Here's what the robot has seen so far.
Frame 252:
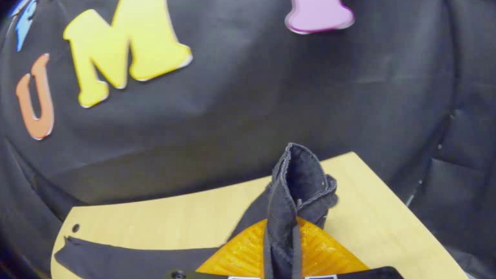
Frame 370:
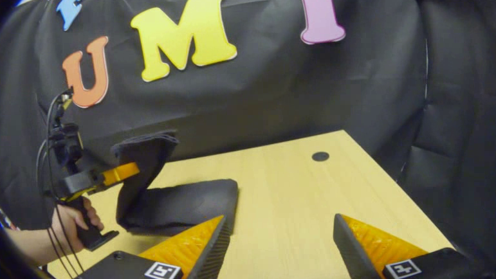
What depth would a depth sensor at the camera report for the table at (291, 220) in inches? 16 inches
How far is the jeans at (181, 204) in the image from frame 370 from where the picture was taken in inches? 19 inches
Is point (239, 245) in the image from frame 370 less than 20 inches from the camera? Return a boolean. True
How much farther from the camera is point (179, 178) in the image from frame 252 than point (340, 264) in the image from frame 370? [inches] 11 inches
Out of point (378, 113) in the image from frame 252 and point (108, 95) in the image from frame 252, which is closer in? Point (108, 95) in the image from frame 252
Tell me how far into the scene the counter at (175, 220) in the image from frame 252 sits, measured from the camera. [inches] 18 inches
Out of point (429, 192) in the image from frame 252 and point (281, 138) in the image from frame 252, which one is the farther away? Point (429, 192) in the image from frame 252
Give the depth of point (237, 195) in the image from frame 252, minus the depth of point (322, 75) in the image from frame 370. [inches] -5 inches
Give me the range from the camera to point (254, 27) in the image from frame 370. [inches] 22 inches
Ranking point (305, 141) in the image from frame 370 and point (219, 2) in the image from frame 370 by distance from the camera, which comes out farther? Point (305, 141) in the image from frame 370
